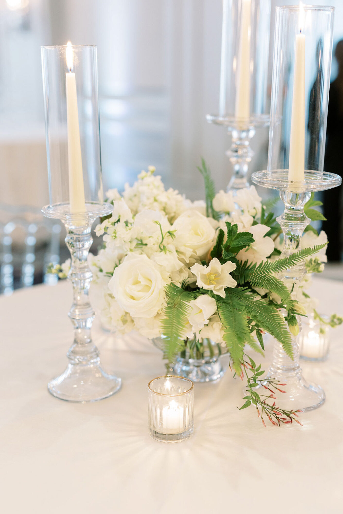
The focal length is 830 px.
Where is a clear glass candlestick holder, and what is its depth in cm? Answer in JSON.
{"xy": [75, 202], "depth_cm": 103.9}
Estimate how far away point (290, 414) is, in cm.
100.9
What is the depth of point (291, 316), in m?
1.02
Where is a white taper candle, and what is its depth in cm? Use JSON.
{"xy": [297, 111], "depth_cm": 99.2}
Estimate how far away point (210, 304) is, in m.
0.98
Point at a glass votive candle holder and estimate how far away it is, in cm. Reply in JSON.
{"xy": [170, 408], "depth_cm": 96.0}
